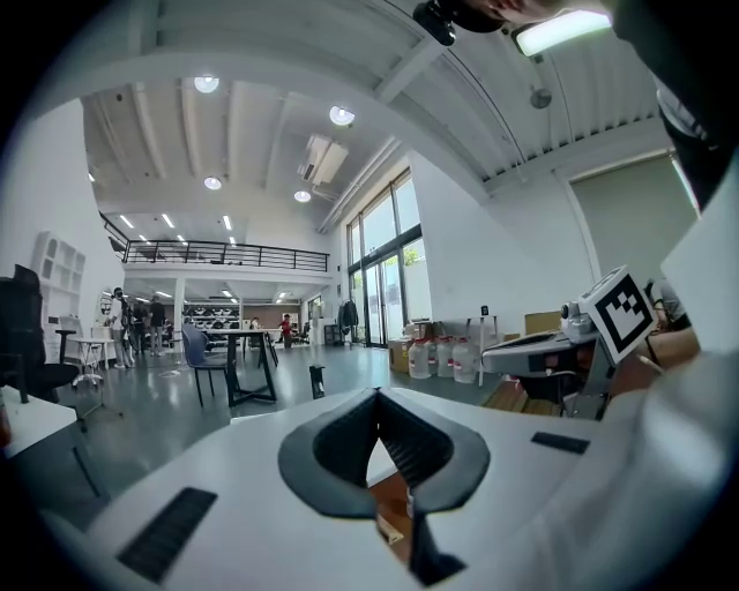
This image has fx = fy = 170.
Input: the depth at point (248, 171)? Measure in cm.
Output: 433.4 cm.
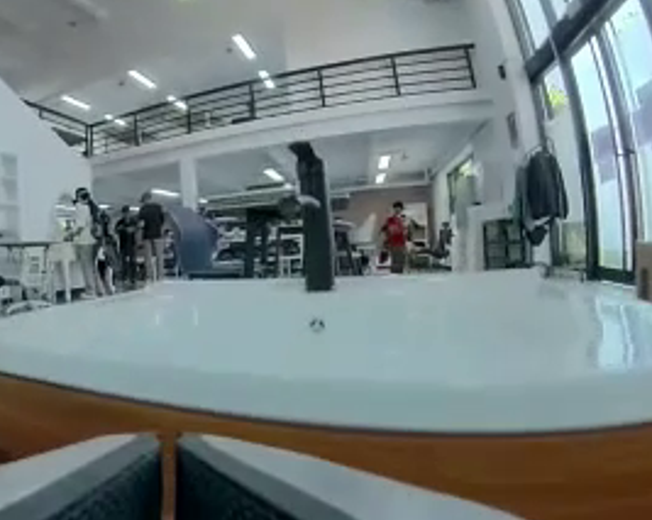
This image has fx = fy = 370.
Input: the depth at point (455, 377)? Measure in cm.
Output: 17.5 cm.
